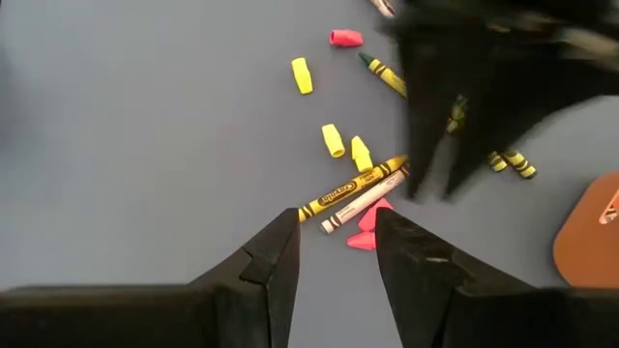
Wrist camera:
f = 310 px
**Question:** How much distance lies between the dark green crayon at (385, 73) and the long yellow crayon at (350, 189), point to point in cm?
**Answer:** about 8.9 centimeters

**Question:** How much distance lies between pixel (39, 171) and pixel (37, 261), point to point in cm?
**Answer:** about 6.2 centimeters

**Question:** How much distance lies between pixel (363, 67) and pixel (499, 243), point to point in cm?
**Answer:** about 15.7 centimeters

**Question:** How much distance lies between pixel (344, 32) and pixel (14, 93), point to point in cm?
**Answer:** about 25.0 centimeters

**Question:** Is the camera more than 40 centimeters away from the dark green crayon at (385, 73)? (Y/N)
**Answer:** N

